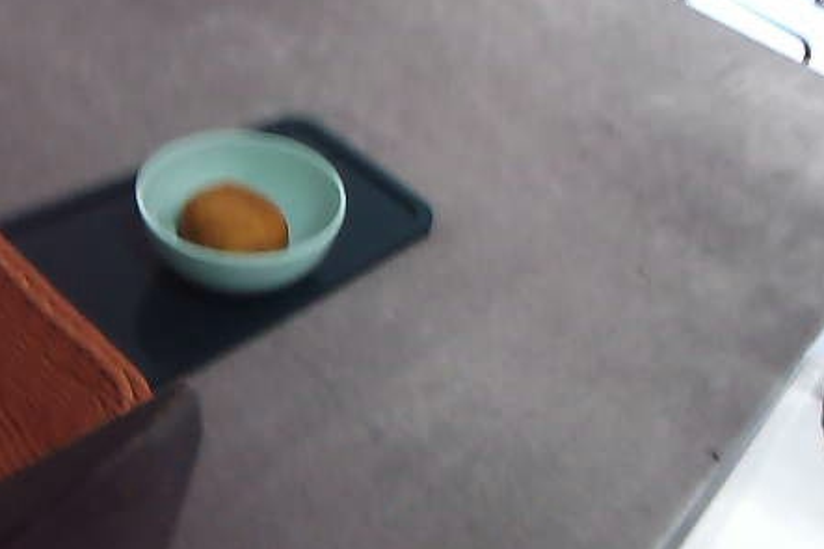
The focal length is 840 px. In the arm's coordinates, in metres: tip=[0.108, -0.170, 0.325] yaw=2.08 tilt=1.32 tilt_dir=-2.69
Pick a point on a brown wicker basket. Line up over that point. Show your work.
Brown wicker basket: pixel (12, 374)
Going straight down, the gripper lands: below the image
Offset right in the image: about -0.196 m
Offset up in the image: about 0.208 m
Image right, in the arm's axes = (cos(yaw), sin(yaw)) = (cos(2.08), sin(2.08)) = (-0.487, 0.873)
Image up, in the arm's axes = (-sin(yaw), cos(yaw)) = (-0.873, -0.487)
Move = offset right * image right + offset up * image up = -0.196 * (-0.487, 0.873) + 0.208 * (-0.873, -0.487) = (-0.086, -0.272) m
New position = tip + move = (0.108, -0.170) + (-0.086, -0.272) = (0.022, -0.442) m
Distance to move = sqrt((-0.086)^2 + (-0.272)^2) = 0.285 m
Lined up before moving (within 0.02 m)? 0.285 >= 0.02, so no
